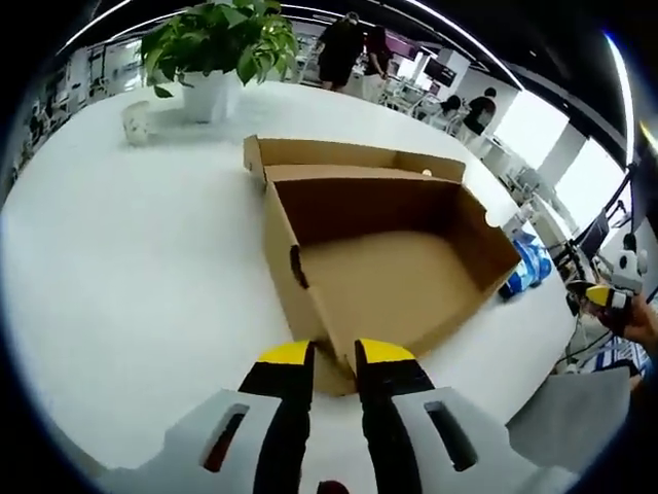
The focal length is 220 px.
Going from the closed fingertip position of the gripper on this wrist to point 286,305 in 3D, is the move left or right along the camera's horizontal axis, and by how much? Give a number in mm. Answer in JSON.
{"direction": "left", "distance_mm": 38}

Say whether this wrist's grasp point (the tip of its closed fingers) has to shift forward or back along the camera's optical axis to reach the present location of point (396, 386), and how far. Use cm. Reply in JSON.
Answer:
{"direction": "back", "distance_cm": 5.8}

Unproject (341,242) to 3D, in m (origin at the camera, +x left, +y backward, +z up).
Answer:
(-0.006, -0.255, 0.004)

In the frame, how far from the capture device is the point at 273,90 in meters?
0.64

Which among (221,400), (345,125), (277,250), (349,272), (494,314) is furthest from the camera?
(345,125)

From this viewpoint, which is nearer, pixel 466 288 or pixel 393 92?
pixel 466 288

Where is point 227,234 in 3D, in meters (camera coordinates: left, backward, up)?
(0.121, -0.220, 0.013)

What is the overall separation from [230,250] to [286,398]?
0.18m

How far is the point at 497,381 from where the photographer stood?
191 mm

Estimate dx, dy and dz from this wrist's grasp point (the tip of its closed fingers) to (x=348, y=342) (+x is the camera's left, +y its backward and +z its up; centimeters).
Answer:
(-1.2, -5.2, -3.4)

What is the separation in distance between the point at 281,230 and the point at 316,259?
96mm

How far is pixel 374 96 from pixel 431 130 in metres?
2.00

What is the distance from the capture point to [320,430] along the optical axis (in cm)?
13.0

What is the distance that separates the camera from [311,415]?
0.449ft

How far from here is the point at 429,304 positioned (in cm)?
22.7

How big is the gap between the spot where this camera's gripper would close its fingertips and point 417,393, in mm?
72

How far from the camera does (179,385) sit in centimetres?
11.4

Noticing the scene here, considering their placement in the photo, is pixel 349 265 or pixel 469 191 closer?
pixel 349 265

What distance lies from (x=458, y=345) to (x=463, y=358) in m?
0.02

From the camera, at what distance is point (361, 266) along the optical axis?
241 mm

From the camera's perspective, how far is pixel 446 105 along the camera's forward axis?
2.34 meters

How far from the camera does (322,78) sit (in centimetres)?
213.3

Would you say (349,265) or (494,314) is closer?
(349,265)

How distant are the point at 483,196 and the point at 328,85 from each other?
8.328 feet

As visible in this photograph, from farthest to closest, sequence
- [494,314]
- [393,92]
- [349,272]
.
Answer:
[393,92] > [494,314] > [349,272]

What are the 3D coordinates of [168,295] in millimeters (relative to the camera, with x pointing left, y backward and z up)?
(160, -156, -48)

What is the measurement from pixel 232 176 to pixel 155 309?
21.0 cm
